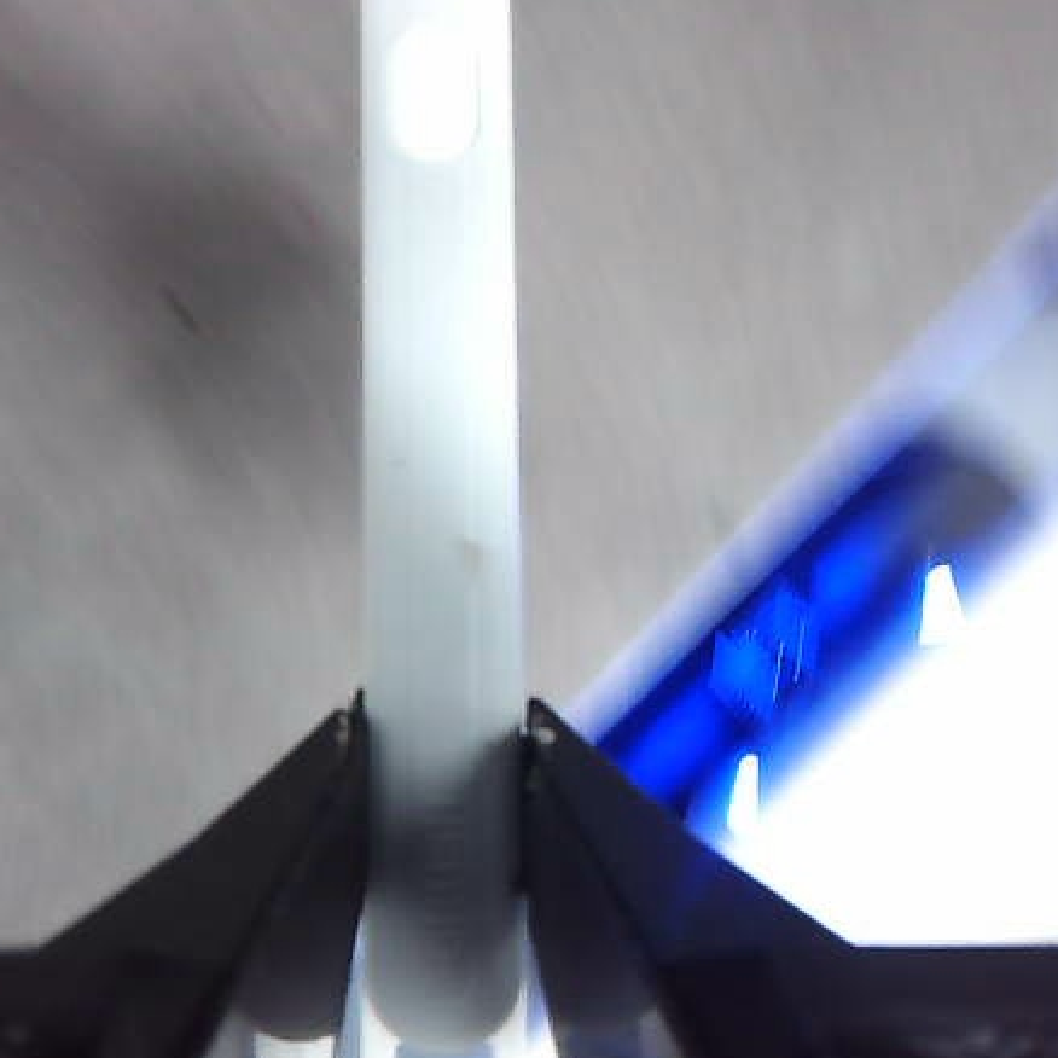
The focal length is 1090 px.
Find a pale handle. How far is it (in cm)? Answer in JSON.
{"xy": [438, 419], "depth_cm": 11.4}
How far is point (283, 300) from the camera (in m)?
0.300
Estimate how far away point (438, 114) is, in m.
0.114
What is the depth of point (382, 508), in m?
0.115
